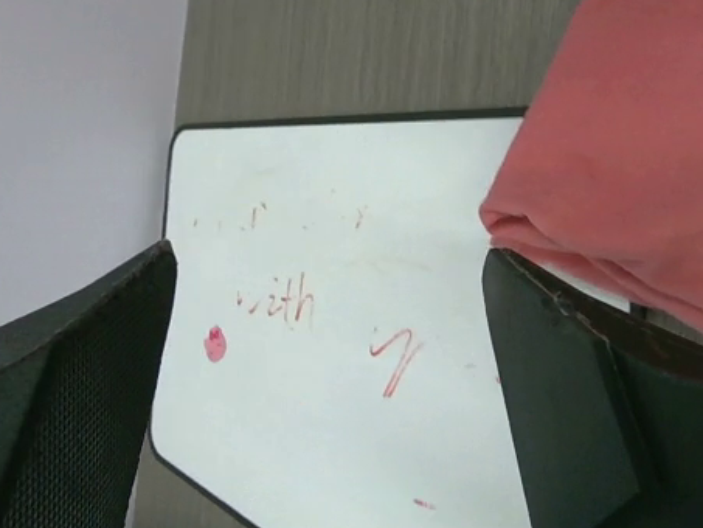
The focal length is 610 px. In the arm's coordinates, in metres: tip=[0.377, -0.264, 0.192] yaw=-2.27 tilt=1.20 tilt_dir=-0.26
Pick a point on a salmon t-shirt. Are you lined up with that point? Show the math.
Salmon t-shirt: pixel (671, 174)
Going straight down, the gripper lands at: (585, 257)
Error right in the image ≈ 0.031 m
Error up in the image ≈ 0.031 m
Image right, in the arm's axes = (cos(yaw), sin(yaw)) = (cos(-2.27), sin(-2.27)) = (-0.644, -0.765)
Image up, in the arm's axes = (-sin(yaw), cos(yaw)) = (0.765, -0.644)
Move = error right × image right + error up × image up = 0.031 × (-0.644, -0.765) + 0.031 × (0.765, -0.644) = (0.004, -0.044) m
New position = tip + move = (0.377, -0.264) + (0.004, -0.044) = (0.381, -0.308) m
Length of the move = √(0.004² + (-0.044)²) = 0.044 m
Lined up (within 0.02 m)? 0.044 ≥ 0.02, so no
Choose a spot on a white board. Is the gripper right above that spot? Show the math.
White board: pixel (329, 402)
Going straight down, the gripper lands at: (585, 257)
Error right in the image ≈ -0.190 m
Error up in the image ≈ -0.092 m
Image right, in the arm's axes = (cos(yaw), sin(yaw)) = (cos(-2.27), sin(-2.27)) = (-0.644, -0.765)
Image up, in the arm's axes = (-sin(yaw), cos(yaw)) = (0.765, -0.644)
Move = error right × image right + error up × image up = -0.190 × (-0.644, -0.765) + (-0.092) × (0.765, -0.644) = (0.052, 0.205) m
New position = tip + move = (0.377, -0.264) + (0.052, 0.205) = (0.429, -0.059) m
Length of the move = √(0.052² + 0.205²) = 0.211 m
Lined up (within 0.02 m)? 0.211 ≥ 0.02, so no
